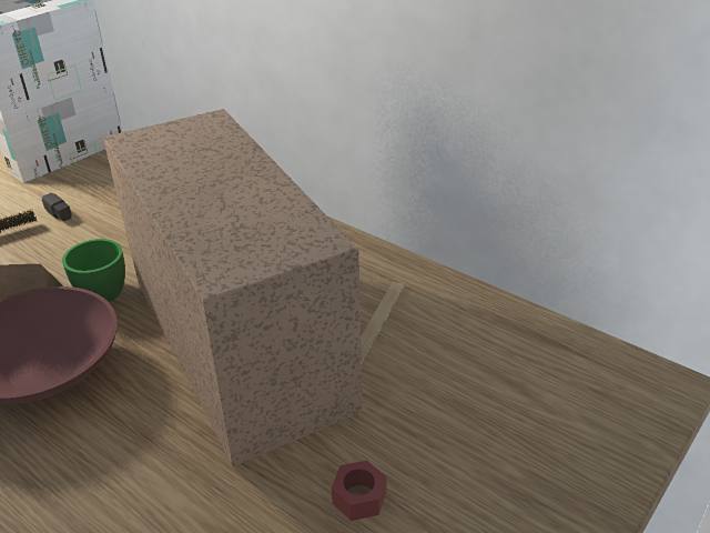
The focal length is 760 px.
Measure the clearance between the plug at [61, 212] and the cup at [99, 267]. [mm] 111
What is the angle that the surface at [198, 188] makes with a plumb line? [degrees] 90
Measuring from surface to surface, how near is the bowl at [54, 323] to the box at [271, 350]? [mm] 33
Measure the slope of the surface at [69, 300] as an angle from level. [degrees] 56
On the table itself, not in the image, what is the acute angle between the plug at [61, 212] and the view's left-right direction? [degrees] 46
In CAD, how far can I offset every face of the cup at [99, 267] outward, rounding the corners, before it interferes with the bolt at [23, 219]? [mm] 118
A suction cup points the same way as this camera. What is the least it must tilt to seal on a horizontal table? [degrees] 53
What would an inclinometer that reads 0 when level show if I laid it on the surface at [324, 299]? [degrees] 90
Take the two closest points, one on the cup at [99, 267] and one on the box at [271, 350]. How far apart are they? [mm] 7
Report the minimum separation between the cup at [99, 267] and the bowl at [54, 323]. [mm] 13
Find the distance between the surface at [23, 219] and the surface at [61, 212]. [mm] 36
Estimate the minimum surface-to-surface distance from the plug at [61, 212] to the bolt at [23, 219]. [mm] 15
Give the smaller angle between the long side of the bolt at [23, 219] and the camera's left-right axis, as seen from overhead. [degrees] 31
